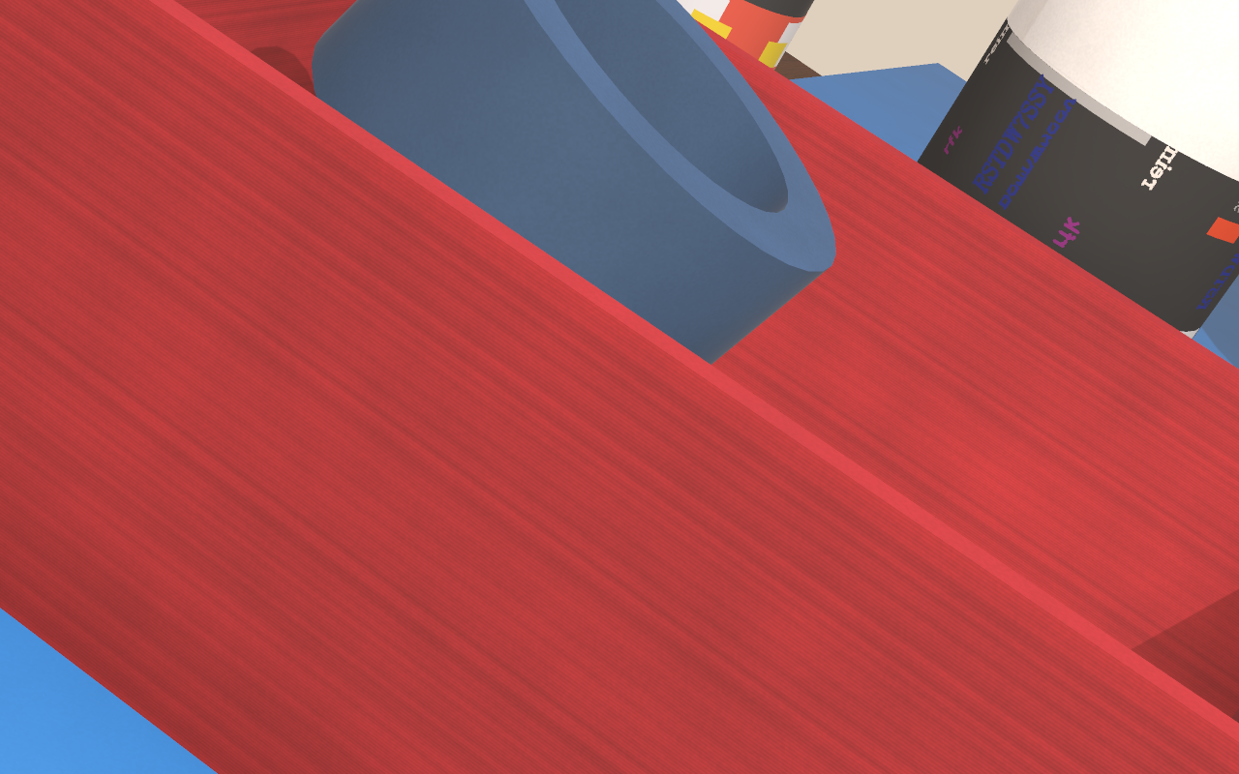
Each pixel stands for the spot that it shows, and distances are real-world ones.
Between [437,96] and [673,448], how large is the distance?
0.09 m

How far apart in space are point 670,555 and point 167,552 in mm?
97

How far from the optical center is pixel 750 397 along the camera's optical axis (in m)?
0.31

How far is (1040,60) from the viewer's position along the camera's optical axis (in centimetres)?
49.2

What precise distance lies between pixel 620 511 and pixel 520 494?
1.8 centimetres

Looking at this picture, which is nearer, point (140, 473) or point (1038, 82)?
point (140, 473)

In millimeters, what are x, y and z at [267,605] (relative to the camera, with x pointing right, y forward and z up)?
(-63, 351, -39)

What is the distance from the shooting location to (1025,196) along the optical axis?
493 millimetres

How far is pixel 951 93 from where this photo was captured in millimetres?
1191

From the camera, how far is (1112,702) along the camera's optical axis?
29.9cm

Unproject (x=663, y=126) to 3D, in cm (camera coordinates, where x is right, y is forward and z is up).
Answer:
(1.0, 44.5, 5.9)

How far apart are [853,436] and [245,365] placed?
211 mm

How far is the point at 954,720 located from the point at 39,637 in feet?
0.57

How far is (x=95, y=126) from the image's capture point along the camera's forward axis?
33.9cm

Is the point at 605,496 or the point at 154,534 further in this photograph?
the point at 154,534

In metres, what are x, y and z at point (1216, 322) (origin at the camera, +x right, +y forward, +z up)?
(0.313, 1.032, 0.034)

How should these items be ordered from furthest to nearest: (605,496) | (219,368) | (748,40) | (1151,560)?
(748,40) > (1151,560) > (219,368) > (605,496)

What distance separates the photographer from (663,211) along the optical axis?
1.186 feet

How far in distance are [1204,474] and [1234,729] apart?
0.19 m

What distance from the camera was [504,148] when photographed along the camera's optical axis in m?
0.36

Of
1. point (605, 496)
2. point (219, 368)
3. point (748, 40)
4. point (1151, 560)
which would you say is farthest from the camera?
point (748, 40)

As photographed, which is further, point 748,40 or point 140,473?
point 748,40

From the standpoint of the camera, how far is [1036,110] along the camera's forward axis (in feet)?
1.61
